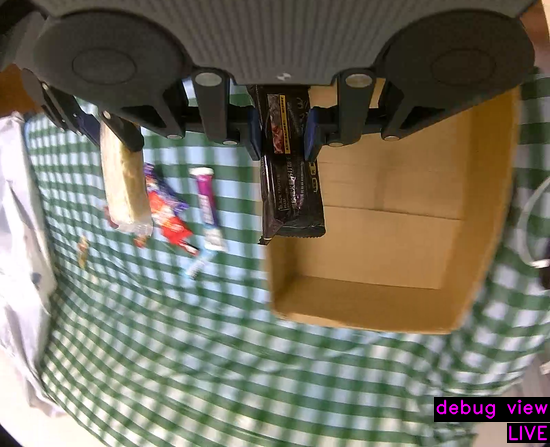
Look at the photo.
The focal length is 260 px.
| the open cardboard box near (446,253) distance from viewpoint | 13.4 in. |
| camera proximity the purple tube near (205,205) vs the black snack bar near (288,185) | The black snack bar. |
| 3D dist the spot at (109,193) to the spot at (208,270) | 12.6 in. |
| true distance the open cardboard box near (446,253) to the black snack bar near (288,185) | 13.1 in. |
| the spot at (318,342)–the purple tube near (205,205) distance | 13.8 in. |
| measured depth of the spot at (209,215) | 17.6 in. |
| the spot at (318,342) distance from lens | 18.9 in. |
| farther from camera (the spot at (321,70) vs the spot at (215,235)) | The spot at (215,235). |
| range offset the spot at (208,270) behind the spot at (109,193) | 11.4 in. |
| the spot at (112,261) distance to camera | 23.1 in. |
